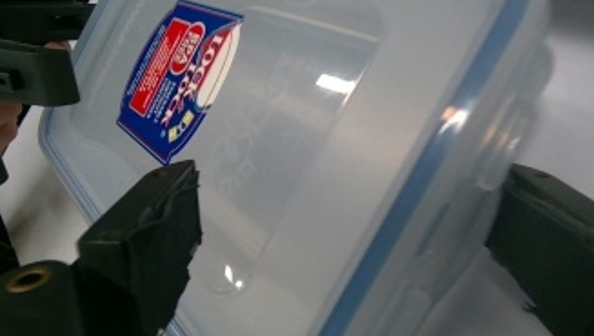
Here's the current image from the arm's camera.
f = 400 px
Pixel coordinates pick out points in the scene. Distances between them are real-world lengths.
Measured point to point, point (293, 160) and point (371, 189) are 21 mm apart.
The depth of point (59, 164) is 173 mm.
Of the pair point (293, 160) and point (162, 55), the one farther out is point (162, 55).
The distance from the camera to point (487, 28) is 74 mm.
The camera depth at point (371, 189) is 80 mm.
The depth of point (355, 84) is 87 mm.
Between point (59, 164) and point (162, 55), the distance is 77 mm.
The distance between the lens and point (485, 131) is 77 mm.
